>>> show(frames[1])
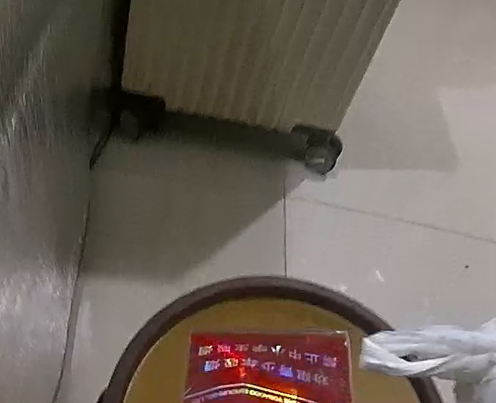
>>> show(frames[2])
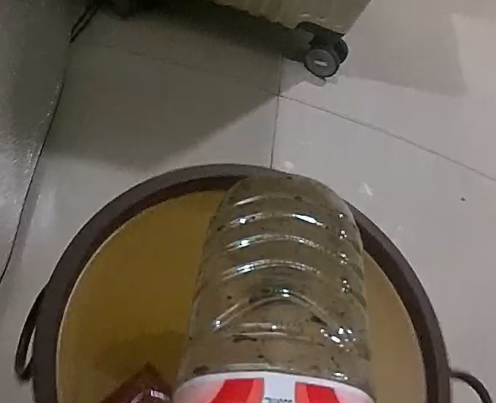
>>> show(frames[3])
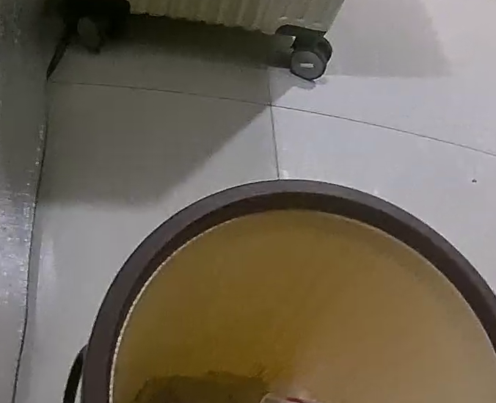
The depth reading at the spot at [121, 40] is 73.2 cm.
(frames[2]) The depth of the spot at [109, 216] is 28.7 cm.
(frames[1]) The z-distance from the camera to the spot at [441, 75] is 125.0 cm.
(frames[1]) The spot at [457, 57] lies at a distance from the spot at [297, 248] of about 88.7 cm.
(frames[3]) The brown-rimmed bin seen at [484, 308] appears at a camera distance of 29.8 cm.
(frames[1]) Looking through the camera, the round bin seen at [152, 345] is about 35.1 cm away.
